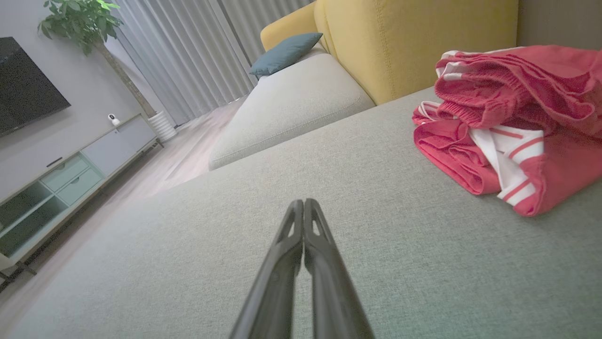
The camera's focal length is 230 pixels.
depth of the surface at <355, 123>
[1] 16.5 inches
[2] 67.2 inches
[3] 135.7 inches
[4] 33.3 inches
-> [1] 16.5 inches
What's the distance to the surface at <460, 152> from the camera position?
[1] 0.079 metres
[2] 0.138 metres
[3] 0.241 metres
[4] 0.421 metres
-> [3] 0.241 metres
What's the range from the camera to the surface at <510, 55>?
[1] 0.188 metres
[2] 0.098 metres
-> [1] 0.188 metres
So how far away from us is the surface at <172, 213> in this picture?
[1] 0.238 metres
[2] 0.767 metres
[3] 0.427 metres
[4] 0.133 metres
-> [3] 0.427 metres
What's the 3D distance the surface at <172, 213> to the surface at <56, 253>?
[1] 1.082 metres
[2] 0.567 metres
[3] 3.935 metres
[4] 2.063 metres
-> [4] 2.063 metres
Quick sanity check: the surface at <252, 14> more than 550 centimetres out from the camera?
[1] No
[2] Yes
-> [1] No
